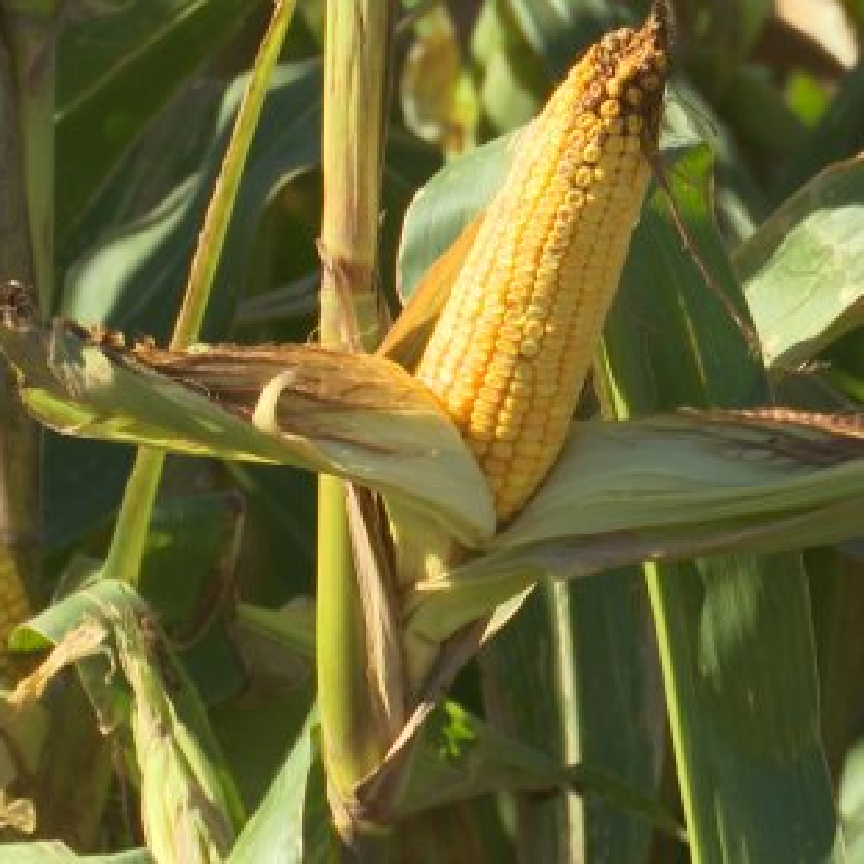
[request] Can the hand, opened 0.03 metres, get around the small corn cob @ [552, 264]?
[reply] nope
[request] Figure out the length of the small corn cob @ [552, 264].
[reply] Approximately 0.17 metres.
